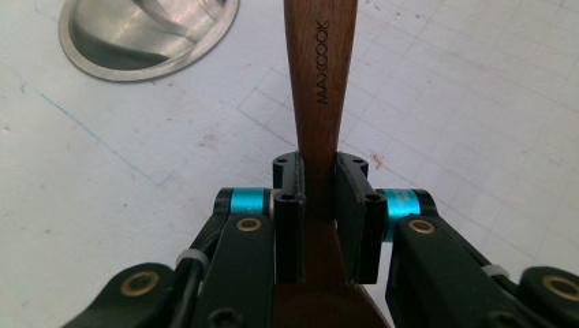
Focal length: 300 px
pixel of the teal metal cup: Not in the image.
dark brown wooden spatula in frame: Yes.
